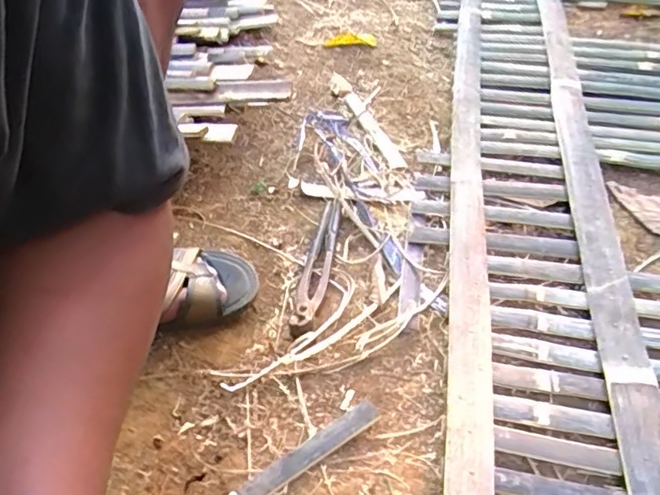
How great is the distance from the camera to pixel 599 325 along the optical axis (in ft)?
1.922

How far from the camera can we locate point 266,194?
2.538 feet

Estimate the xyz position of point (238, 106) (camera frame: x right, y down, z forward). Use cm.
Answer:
(-13.9, -21.2, 84.3)

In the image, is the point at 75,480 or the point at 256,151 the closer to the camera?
the point at 75,480

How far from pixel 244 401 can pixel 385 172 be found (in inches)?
15.18

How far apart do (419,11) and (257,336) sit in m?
0.871

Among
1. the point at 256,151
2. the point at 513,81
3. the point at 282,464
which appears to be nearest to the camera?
the point at 282,464

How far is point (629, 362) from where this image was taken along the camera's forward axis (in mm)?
544

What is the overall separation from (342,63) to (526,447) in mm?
768

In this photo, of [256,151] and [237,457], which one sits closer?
[237,457]

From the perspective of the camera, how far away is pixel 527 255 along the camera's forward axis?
67.1 cm

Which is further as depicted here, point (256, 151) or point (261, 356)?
point (256, 151)

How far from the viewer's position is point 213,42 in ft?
3.152

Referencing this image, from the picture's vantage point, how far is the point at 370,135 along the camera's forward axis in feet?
2.815

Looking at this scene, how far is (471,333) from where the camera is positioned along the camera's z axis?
22.56 inches

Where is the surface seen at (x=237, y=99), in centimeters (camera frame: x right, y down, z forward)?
(-13.9, -22.3, 83.9)

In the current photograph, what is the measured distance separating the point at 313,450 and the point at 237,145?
20.43 inches

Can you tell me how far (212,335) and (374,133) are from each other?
0.425 m

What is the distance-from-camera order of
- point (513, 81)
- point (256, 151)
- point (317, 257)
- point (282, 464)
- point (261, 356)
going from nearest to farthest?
point (282, 464), point (261, 356), point (317, 257), point (256, 151), point (513, 81)

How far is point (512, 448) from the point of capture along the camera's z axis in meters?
0.497

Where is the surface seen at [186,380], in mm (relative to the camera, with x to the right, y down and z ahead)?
(-148, 137, 565)

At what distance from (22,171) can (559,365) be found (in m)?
0.512

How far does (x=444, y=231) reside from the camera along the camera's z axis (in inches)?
27.65
